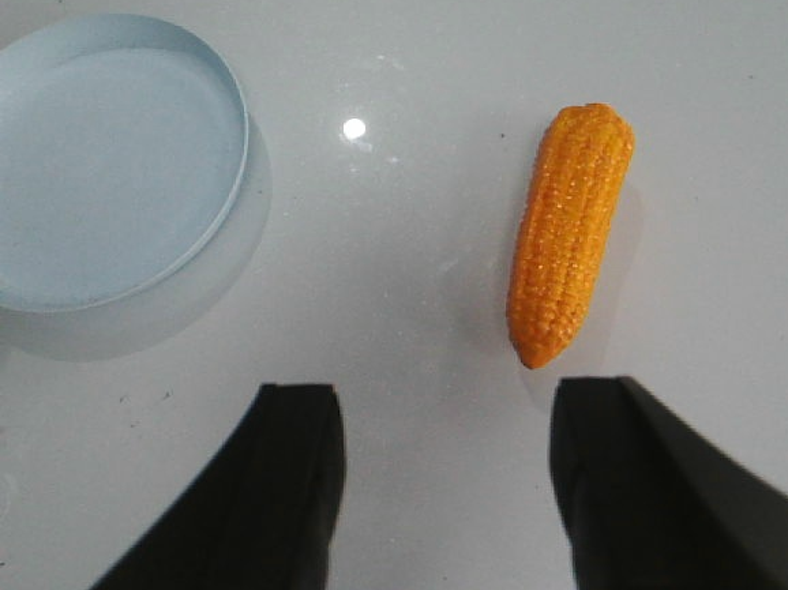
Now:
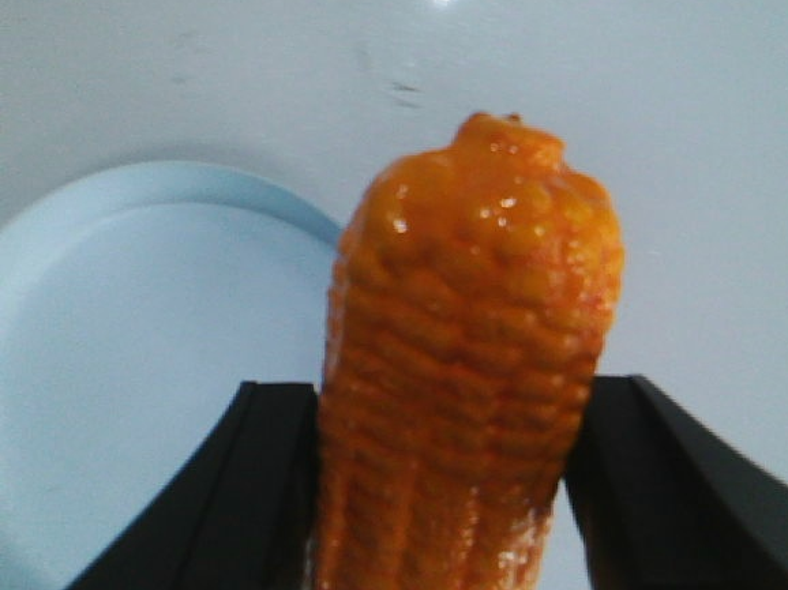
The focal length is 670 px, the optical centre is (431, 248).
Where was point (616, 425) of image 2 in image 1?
on the gripper
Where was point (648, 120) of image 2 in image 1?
out of view
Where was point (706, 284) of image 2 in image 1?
out of view
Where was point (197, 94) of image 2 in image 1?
[79, 6]
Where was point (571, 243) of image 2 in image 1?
moved
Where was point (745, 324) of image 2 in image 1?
[440, 10]
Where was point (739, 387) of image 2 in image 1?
[448, 42]
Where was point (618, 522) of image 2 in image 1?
on the gripper
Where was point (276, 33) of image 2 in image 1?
out of view
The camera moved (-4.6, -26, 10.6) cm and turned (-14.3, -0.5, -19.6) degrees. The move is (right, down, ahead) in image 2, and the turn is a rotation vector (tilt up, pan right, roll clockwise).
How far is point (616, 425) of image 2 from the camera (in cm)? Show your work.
In image 1: it moves with the camera, so can't triangulate
Estimated depth ≈ 9.9 cm
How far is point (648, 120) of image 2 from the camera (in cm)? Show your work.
In image 1: out of view, so can't triangulate
Estimated depth ≈ 26.8 cm
